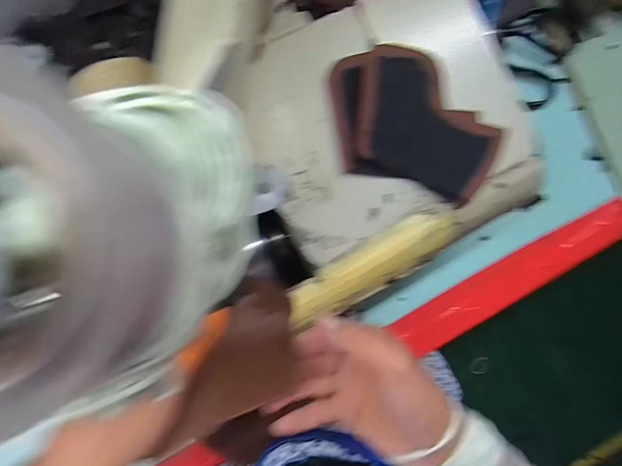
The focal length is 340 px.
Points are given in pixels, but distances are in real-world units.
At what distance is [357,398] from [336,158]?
18.4cm

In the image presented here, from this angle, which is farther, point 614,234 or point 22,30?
point 614,234

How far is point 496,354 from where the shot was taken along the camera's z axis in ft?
5.988

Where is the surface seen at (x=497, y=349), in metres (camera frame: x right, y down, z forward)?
(0.994, 0.619, 1.821)

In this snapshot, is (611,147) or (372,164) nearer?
(372,164)

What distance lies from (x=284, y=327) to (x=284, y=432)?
0.069 m

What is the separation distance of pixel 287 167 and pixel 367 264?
0.100 metres

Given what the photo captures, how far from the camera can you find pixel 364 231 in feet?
0.899

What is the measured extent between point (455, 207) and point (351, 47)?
0.151m

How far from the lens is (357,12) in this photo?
276 mm

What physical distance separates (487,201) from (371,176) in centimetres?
10.5

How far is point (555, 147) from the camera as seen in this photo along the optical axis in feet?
1.448

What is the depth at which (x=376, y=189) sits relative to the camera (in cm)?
27.4

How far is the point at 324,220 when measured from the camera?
0.886 ft

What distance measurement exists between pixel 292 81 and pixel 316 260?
0.140 meters

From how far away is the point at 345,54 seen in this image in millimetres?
266

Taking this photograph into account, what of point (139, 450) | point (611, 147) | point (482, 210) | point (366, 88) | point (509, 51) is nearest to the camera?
point (139, 450)

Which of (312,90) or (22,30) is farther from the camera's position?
(22,30)

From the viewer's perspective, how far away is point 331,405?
25.8cm

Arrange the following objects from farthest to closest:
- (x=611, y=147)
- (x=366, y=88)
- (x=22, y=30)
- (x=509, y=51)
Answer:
(x=611, y=147) > (x=509, y=51) > (x=22, y=30) > (x=366, y=88)

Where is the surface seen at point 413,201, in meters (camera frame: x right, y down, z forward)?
(0.083, -0.026, 0.275)

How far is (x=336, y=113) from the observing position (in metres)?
0.267

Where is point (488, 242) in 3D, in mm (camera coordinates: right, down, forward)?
(230, 13, 442)
